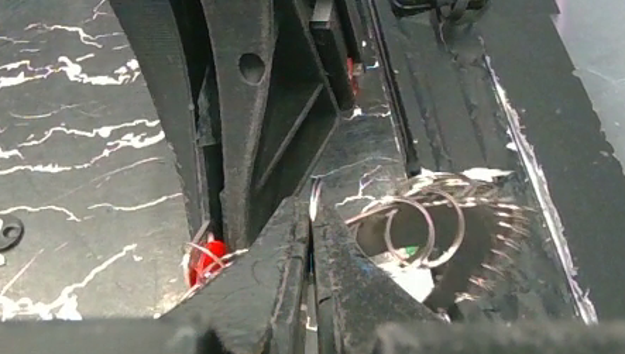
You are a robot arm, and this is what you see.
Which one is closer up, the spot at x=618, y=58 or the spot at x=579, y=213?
It's the spot at x=579, y=213.
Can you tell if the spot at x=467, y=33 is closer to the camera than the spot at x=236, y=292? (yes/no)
no
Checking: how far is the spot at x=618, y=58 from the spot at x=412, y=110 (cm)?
They're about 14.6 cm apart.
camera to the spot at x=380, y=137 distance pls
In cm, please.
It's about 37.1 cm away.
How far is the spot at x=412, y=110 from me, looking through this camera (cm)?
It's about 38.2 cm away.
